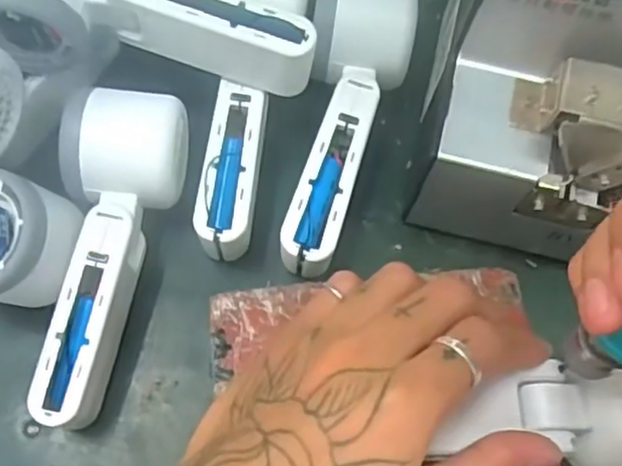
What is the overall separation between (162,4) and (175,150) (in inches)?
2.67

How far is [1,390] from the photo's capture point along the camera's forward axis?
1.039 feet

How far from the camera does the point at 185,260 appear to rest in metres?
0.35

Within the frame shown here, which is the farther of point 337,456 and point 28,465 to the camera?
point 28,465

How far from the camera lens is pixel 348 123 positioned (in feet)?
1.12

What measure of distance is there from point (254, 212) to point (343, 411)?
16.3cm

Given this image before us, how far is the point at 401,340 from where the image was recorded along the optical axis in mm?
242

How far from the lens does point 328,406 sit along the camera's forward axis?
0.23 m

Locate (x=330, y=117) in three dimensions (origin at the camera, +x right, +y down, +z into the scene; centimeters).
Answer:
(1.0, -5.9, 34.3)

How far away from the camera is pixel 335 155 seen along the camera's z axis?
34.0 centimetres

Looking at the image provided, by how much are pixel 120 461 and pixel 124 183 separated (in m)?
0.13

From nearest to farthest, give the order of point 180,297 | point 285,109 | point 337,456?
point 337,456, point 180,297, point 285,109

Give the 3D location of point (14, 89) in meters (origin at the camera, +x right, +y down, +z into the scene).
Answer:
(-0.139, -0.067, 0.315)

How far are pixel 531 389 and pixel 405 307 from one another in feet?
0.25

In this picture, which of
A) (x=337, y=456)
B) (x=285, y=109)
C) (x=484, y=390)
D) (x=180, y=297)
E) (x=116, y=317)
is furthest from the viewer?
(x=285, y=109)

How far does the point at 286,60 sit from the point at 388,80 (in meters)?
0.07

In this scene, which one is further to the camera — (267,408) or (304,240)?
(304,240)

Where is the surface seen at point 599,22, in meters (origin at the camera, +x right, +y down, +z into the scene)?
(0.117, -0.086, 0.279)

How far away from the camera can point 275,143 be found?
1.239 feet

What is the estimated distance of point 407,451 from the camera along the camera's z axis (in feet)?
0.72

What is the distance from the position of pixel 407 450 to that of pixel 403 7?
233 mm

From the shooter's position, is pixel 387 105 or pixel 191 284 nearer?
pixel 191 284

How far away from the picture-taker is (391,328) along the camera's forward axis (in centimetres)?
24.4
